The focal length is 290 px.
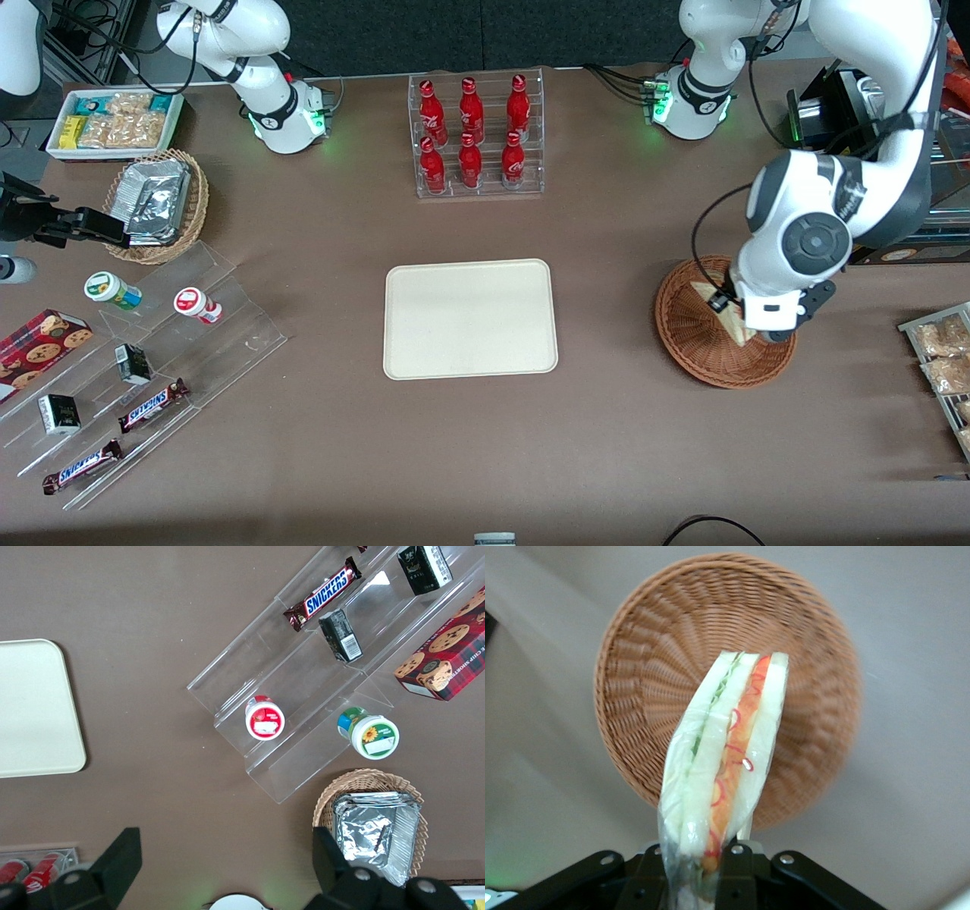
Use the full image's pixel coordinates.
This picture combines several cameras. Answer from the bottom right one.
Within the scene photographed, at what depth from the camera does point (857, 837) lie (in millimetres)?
355

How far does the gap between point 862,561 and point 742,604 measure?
5.08 inches

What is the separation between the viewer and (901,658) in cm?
30.8

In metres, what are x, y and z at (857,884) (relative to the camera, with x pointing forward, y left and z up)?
(0.366, -0.160, -0.190)

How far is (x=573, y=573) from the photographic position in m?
0.383

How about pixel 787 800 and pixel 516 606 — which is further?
pixel 516 606

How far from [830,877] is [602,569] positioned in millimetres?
423

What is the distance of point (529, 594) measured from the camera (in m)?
0.405

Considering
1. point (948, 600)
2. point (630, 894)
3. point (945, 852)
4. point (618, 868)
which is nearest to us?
point (630, 894)

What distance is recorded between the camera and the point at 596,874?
10.0 cm

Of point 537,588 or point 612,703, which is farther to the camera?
point 537,588

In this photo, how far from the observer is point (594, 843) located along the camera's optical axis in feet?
1.507

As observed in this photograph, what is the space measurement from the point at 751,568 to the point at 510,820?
0.542 metres

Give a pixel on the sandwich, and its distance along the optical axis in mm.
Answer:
(727, 766), 151 mm

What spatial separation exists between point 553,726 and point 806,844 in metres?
0.397

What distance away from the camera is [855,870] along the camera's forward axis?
36.3 cm

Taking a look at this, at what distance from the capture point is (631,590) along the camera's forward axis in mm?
368

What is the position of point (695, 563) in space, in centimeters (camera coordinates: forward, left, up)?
(28.7, 3.3, 16.6)
